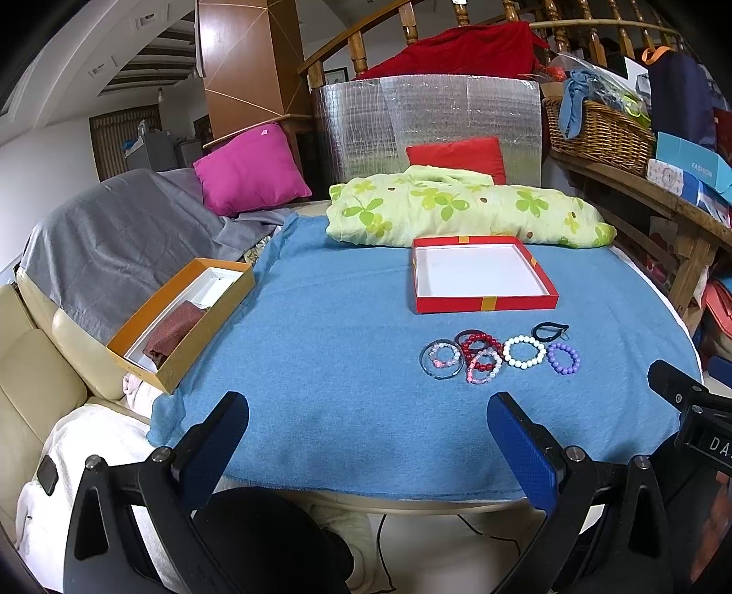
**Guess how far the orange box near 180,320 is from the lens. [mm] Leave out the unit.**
499

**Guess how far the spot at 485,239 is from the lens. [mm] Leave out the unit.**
635

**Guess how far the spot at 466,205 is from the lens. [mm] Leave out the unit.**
626

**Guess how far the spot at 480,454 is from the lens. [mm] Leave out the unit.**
281

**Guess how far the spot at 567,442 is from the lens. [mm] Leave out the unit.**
255

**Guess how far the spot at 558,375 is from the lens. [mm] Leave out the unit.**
323

